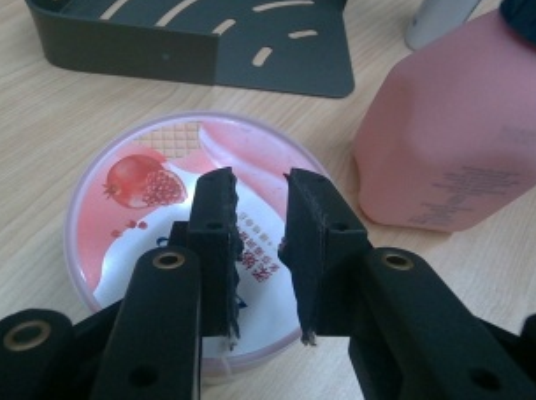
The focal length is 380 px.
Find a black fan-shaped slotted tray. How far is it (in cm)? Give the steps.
Location: (248, 34)
Endpoints: (41, 37), (345, 37)
Span in pixels = 345 − 41 = 304 px
True span ≈ 22.1 cm
Depth = focal length × true span / span in pixels = 380 × 22.1 / 304 = 27.6 cm
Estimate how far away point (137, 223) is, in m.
0.127
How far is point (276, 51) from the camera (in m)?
0.284
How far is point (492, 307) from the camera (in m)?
0.198
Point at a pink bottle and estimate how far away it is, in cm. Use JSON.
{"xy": [466, 128], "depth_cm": 15.1}
